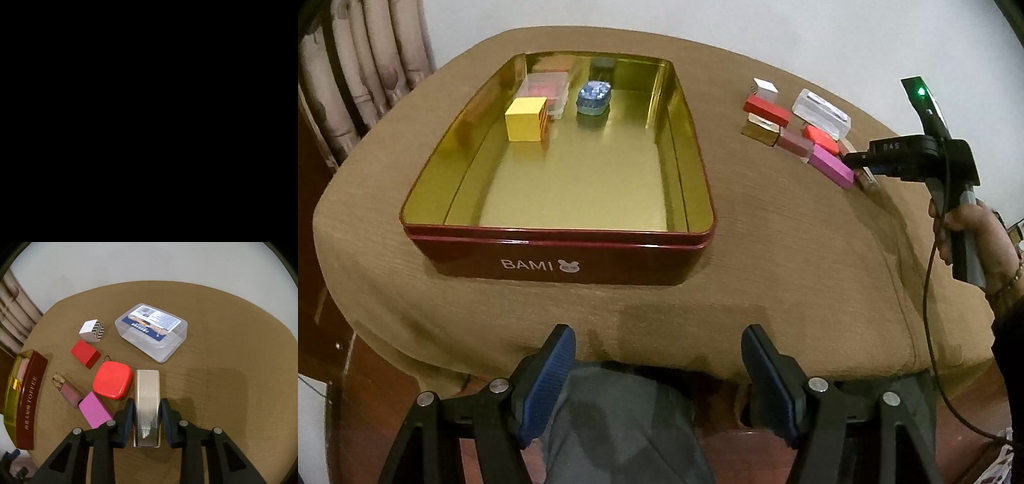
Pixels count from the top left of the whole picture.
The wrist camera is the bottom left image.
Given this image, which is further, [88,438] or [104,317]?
[104,317]

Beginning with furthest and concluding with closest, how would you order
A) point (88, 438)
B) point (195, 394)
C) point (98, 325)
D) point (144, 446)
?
point (98, 325) → point (195, 394) → point (144, 446) → point (88, 438)

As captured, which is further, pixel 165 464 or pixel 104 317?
pixel 104 317

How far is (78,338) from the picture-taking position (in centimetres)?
18.4

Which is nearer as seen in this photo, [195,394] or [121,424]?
[121,424]

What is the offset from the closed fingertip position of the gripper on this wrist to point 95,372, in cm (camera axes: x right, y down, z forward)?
(-7.7, -3.5, 1.9)

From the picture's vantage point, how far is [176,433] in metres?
0.067

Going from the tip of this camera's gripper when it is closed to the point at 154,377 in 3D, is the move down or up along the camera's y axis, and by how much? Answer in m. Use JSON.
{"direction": "up", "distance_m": 0.031}

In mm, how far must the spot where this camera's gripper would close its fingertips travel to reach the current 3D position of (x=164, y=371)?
41

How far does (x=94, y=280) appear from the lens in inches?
10.55

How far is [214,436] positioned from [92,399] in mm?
121

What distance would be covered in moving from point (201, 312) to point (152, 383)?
0.503 ft

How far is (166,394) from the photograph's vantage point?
12.6 centimetres

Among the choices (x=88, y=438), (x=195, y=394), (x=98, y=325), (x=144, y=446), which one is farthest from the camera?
(x=98, y=325)

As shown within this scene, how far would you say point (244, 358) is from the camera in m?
0.124

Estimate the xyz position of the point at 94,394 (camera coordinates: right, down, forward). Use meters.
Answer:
(-0.064, 0.026, 0.122)

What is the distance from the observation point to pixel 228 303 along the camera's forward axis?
17.0 centimetres

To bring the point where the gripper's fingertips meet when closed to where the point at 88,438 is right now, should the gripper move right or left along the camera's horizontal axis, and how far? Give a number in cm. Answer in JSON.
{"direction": "left", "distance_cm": 4.1}

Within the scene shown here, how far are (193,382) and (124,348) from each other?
0.334 ft

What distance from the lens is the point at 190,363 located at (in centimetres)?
13.5

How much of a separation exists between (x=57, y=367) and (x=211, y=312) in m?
0.301

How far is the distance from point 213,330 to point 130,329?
12.3 centimetres

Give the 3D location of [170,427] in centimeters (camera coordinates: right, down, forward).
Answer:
(1.4, 3.8, 7.1)

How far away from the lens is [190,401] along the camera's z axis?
119 millimetres

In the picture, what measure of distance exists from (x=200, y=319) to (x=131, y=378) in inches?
5.63

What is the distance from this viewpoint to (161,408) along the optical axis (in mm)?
102

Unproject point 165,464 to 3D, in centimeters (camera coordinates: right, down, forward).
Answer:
(1.9, 10.3, 9.7)
